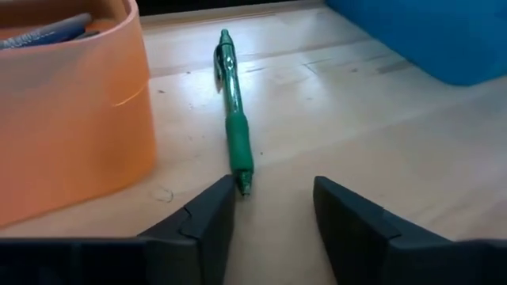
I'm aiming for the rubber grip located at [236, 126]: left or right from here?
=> left
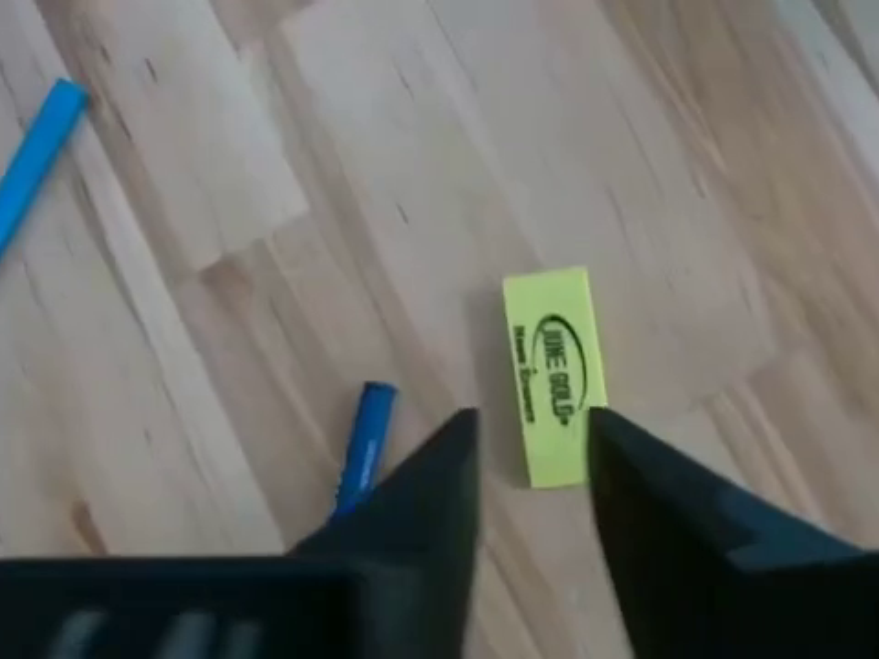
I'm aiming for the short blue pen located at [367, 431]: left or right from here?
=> left
